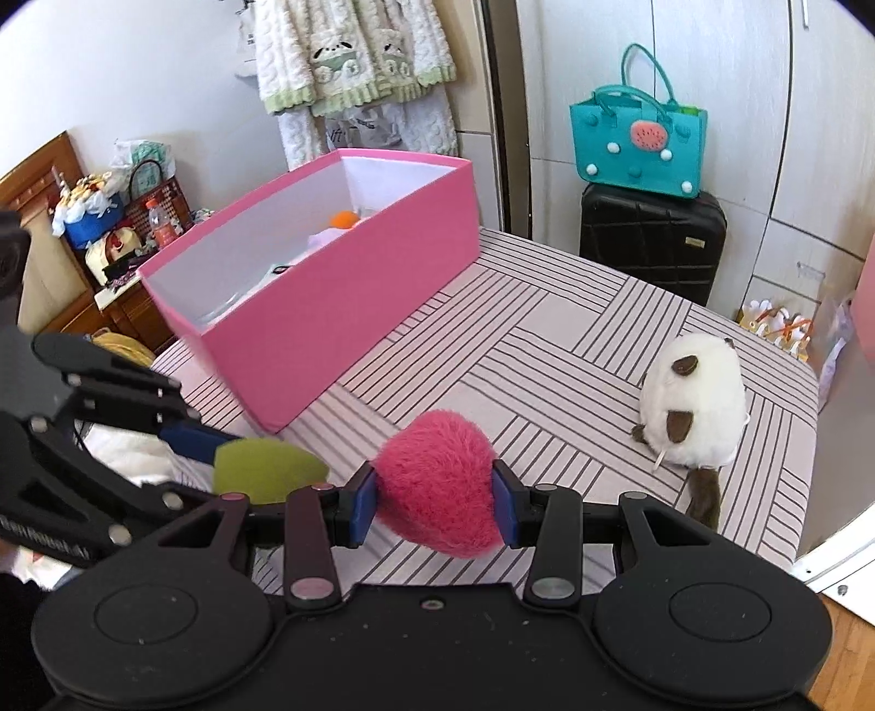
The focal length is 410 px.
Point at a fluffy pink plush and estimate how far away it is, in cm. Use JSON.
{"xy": [436, 467], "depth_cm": 13.5}
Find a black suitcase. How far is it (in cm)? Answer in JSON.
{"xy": [663, 240], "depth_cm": 76.2}
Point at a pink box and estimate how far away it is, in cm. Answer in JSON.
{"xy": [278, 342], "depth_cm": 26.4}
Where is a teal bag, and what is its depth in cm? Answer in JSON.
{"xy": [636, 141], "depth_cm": 66.6}
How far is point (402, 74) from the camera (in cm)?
90.7
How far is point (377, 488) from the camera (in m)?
0.135
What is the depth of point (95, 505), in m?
0.096
